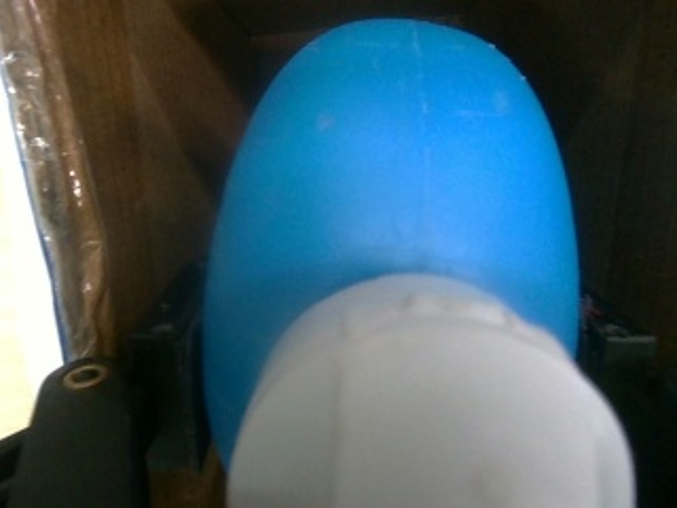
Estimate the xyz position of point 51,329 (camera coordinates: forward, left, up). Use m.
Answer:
(0.252, 0.162, -0.043)

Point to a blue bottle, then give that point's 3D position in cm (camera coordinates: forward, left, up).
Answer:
(403, 180), at (7.1, -1.0, 1.1)

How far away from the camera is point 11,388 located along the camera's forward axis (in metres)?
0.27

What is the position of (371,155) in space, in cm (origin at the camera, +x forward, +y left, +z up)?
(7.1, -0.5, 1.5)

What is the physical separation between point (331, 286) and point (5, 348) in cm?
27.8

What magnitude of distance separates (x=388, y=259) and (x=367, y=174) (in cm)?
1.3

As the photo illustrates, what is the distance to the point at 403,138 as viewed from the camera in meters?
0.07

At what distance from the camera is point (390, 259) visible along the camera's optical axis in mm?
70

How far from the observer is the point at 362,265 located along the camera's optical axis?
0.229 feet

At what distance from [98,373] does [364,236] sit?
46 mm

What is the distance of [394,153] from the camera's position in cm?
7.1

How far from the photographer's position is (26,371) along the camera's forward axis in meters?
0.27

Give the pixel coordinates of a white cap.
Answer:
(434,403)

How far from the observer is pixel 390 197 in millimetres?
70

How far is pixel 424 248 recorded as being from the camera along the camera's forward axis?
70 mm
